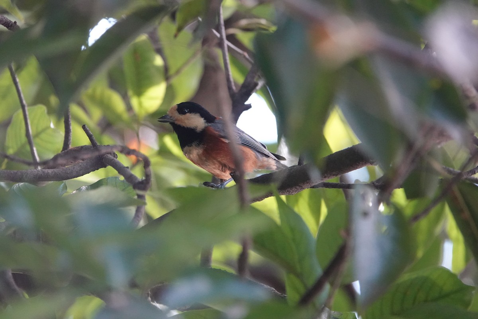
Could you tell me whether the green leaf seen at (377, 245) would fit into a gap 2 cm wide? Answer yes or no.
No
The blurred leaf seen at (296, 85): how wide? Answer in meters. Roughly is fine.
Close to 0.05 m.
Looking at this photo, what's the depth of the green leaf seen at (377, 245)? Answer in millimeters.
Roughly 517 mm from the viewpoint.
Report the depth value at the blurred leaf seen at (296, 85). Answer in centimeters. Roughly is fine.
The depth is 47 cm.
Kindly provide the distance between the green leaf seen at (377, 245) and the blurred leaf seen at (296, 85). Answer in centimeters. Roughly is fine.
I get 14 cm.
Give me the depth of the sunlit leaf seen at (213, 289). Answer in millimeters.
Around 469 mm.
